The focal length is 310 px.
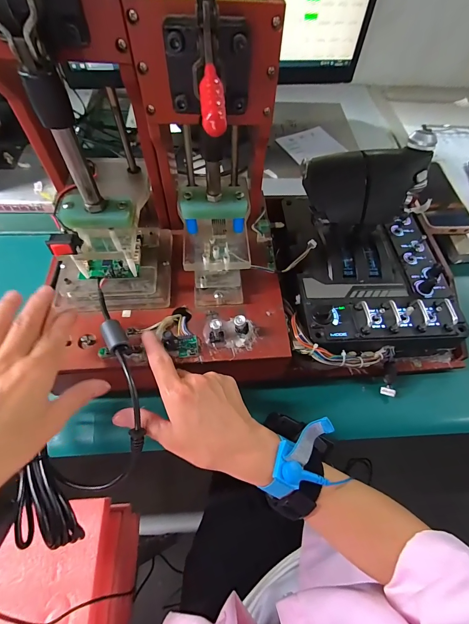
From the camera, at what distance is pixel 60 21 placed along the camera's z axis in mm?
205

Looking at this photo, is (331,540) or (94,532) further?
(94,532)

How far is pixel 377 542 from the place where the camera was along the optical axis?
24.4cm

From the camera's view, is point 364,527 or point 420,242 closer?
point 364,527

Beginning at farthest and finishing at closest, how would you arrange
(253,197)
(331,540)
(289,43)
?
(289,43)
(253,197)
(331,540)

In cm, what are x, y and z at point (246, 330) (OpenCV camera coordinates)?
(1.2, 1.9, 30.0)

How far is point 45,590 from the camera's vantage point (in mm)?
348

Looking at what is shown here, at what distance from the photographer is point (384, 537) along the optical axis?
0.797 feet

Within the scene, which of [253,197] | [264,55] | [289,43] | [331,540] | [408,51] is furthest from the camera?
[408,51]

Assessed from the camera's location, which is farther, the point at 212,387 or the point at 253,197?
the point at 253,197

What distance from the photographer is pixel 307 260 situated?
365mm

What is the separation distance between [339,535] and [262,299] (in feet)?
0.755

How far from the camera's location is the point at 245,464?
0.234 meters

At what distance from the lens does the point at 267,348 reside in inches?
11.73

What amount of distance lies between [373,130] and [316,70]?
161 millimetres

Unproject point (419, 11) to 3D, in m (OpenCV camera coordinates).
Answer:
(0.370, -0.597, 0.619)

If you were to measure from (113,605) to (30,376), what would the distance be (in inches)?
14.72

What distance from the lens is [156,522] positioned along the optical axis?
874mm

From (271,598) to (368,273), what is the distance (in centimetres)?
40.3

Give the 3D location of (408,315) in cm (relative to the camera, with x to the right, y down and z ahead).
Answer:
(18.9, 0.4, 32.1)

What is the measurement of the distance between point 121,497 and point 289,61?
1084mm

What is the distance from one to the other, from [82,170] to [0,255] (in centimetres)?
30.6

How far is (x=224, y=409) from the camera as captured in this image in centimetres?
24.6
